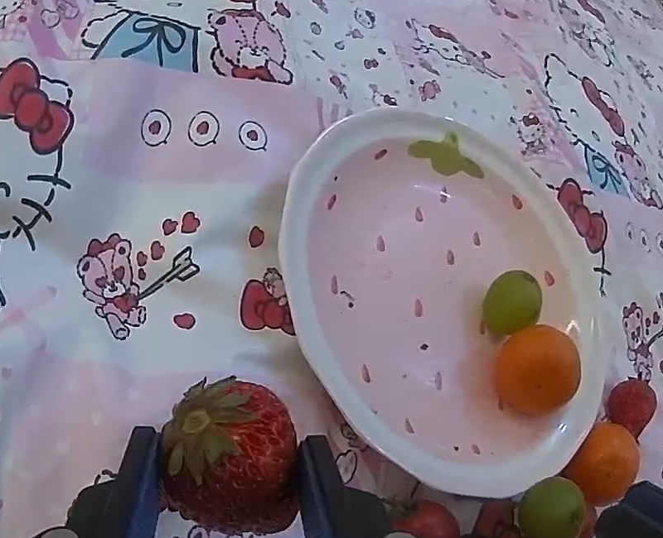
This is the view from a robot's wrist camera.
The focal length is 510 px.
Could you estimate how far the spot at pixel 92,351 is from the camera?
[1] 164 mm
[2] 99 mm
[1] 164 mm

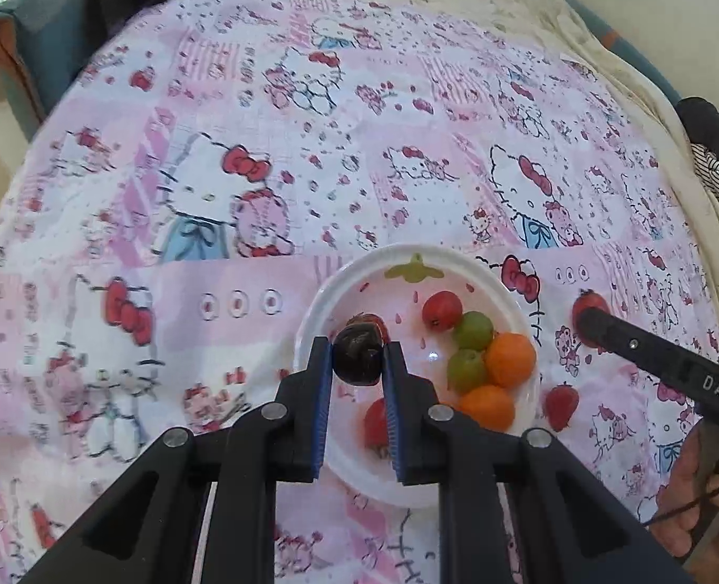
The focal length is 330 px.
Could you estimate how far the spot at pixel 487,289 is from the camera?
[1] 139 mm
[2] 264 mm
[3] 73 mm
[2] 264 mm

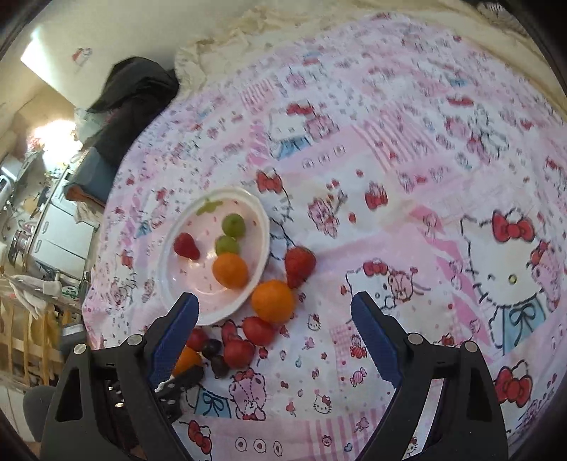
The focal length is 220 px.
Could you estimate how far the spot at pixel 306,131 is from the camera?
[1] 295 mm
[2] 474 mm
[1] 295 mm

